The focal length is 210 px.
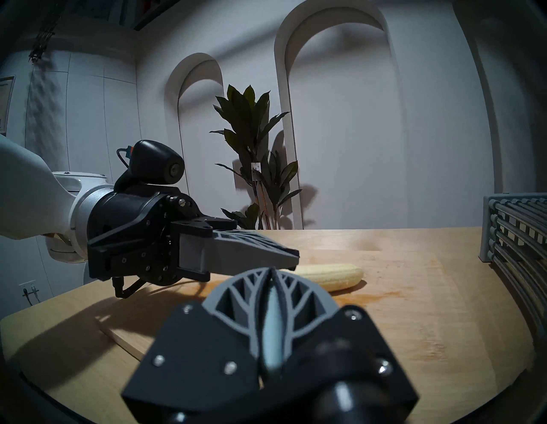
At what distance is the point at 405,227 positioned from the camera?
4.605 feet

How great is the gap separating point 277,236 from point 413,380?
1.374 feet

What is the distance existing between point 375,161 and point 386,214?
39.1 centimetres

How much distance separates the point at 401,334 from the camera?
132 millimetres

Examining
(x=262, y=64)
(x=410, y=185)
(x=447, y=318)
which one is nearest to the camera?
(x=447, y=318)

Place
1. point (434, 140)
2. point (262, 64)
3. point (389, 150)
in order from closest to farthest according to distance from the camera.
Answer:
point (434, 140) → point (389, 150) → point (262, 64)

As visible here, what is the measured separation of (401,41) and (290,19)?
0.832 metres

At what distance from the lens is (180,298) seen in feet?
0.760

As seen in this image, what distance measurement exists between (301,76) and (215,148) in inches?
40.44

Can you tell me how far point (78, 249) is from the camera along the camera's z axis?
6.64 inches

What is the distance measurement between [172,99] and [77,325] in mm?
2497

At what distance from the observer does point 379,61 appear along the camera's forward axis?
1.278 m

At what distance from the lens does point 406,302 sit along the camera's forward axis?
0.167 m

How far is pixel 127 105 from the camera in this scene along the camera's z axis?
2074 millimetres

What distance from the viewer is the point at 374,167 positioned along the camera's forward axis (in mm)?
1437

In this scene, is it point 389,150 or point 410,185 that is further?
point 389,150

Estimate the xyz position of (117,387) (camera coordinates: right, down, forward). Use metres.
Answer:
(-0.118, 0.134, 0.122)

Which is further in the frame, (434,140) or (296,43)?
(296,43)

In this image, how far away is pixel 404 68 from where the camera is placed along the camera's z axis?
107.3cm

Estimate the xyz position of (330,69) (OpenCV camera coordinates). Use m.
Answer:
(0.447, -1.067, 1.442)

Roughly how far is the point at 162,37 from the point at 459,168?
293.2 centimetres

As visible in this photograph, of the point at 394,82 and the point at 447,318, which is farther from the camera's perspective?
the point at 394,82

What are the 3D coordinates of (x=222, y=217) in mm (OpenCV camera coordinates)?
(-491, 50, 2112)
